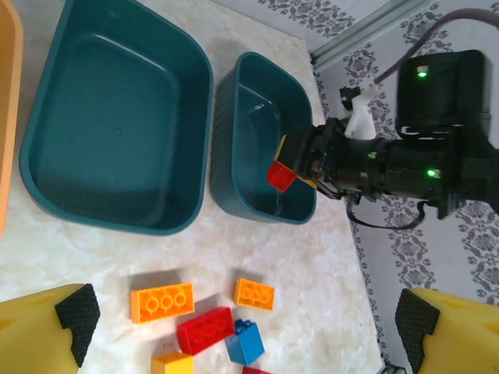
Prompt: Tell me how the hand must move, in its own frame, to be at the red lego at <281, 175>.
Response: right by 4.4 centimetres, down by 8.7 centimetres, forward by 29.7 centimetres

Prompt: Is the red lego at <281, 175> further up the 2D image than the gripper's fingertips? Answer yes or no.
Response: yes

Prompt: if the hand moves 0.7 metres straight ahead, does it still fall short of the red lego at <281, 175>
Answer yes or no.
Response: no

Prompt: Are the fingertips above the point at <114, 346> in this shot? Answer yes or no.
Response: yes

